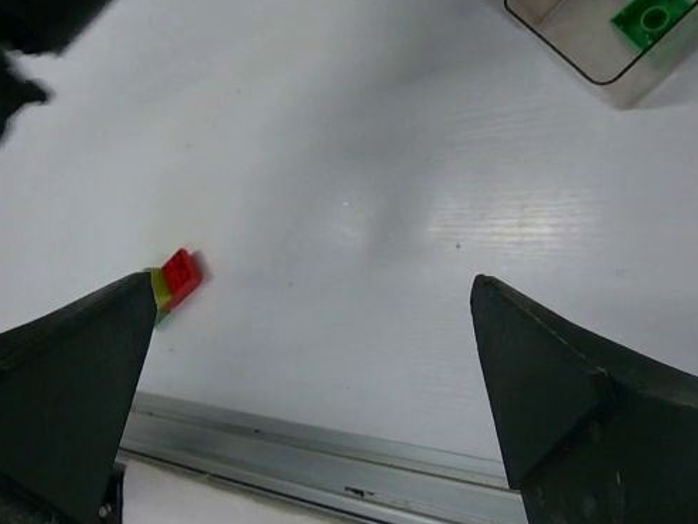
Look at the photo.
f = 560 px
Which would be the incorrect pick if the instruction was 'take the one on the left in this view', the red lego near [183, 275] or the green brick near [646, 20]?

the green brick

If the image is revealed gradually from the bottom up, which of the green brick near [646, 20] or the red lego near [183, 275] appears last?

the green brick

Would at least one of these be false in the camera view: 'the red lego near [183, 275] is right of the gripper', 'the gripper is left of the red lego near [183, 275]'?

yes

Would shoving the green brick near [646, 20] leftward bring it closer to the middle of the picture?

yes

